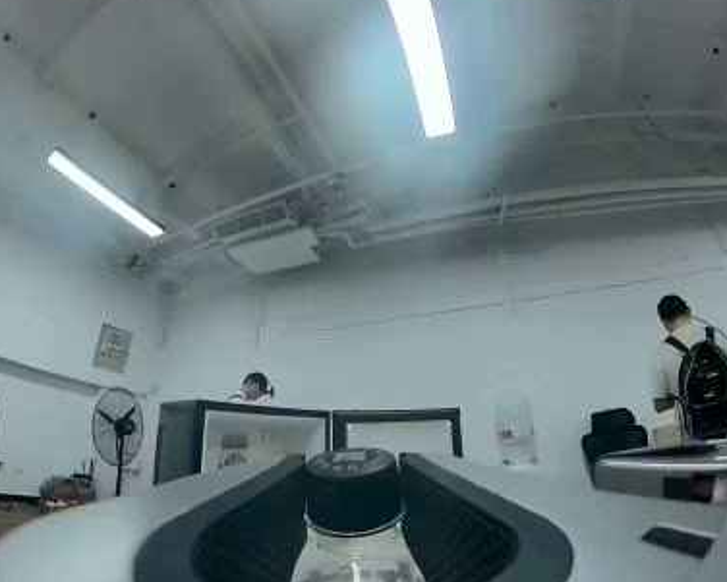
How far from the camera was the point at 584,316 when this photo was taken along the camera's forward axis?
217.2 cm

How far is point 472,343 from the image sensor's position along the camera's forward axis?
243.0 cm

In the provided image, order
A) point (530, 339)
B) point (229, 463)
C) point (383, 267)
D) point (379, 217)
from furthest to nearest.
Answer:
point (383, 267) → point (379, 217) → point (530, 339) → point (229, 463)

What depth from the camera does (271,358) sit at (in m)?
3.047

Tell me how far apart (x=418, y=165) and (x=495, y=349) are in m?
1.890

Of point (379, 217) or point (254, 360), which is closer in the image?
point (379, 217)

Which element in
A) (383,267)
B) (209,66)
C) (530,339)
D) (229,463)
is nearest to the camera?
(229,463)

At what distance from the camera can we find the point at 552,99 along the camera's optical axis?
2.214 metres

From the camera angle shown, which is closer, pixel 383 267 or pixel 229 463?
pixel 229 463

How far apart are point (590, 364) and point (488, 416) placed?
966 mm

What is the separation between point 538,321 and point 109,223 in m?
4.756

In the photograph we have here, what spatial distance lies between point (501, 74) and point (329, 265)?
8.345 feet

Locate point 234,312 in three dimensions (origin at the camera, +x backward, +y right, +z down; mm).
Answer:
(-3507, -1629, 258)

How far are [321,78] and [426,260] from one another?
1895mm

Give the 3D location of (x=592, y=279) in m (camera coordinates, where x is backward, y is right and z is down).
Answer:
(-2.270, 2.086, -0.133)

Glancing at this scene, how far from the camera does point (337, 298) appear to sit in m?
3.088

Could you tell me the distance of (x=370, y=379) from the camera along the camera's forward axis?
2.608 metres

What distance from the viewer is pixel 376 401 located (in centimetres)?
250.6

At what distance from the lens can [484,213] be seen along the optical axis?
2.392 meters

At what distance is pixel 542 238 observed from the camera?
2.593m

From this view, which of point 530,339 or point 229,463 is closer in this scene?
point 229,463

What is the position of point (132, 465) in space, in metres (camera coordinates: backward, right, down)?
(-2.790, -2.996, 2.205)

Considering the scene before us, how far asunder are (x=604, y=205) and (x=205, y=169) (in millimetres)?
3757
